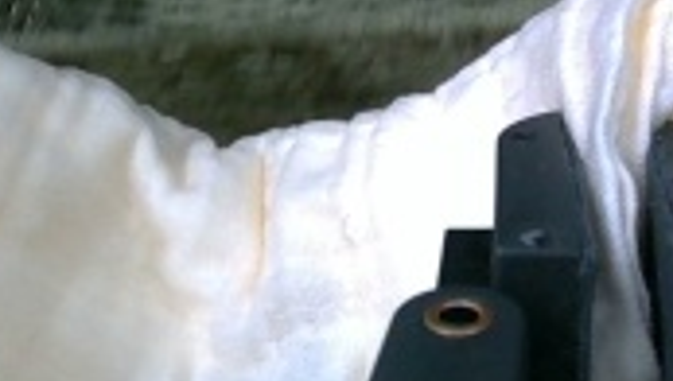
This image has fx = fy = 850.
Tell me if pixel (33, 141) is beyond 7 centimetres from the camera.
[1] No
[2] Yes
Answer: [2]
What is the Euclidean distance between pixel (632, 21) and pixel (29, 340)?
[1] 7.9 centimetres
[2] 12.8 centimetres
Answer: [1]
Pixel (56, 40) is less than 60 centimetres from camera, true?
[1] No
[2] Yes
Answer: [2]
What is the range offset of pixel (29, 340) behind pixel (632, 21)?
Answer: 2.2 centimetres
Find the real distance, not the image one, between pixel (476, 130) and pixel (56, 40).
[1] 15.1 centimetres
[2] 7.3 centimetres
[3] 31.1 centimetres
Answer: [1]
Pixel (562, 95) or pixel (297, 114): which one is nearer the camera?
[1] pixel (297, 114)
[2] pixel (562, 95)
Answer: [2]
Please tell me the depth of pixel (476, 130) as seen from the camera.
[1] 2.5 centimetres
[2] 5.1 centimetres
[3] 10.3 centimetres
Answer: [3]
